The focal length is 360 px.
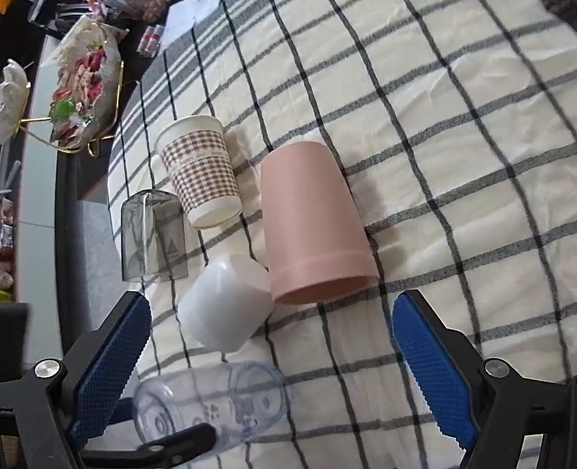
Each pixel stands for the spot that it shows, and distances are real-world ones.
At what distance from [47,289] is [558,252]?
5.653 feet

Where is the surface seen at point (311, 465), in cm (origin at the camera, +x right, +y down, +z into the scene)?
(2.3, 20.7, 27.0)

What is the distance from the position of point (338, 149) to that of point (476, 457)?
265 mm

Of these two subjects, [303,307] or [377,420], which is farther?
[303,307]

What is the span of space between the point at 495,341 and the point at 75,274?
75.62 inches

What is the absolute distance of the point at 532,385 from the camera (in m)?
0.07

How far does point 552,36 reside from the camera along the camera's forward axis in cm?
18.5

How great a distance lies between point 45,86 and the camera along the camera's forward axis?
159.2 cm

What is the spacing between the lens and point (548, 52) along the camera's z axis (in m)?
0.19

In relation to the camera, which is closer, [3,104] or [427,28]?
[427,28]

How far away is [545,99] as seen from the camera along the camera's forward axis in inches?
7.57

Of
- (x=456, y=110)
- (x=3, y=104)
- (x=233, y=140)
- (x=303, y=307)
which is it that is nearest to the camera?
(x=456, y=110)

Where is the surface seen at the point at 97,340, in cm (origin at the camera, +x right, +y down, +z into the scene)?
(-5.1, 3.0, 8.4)

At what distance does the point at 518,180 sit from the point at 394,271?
0.11m

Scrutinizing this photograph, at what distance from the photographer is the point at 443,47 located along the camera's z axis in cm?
23.9

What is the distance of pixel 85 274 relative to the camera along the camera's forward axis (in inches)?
62.00

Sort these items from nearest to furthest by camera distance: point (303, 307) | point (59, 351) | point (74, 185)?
point (303, 307) → point (59, 351) → point (74, 185)

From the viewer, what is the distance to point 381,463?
0.779 ft

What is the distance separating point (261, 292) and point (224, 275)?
0.03 m

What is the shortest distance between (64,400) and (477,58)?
1.008 feet

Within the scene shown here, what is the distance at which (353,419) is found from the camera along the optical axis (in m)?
0.26

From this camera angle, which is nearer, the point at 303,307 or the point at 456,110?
the point at 456,110

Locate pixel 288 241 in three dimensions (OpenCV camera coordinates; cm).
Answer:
(0.0, 0.5, 22.7)
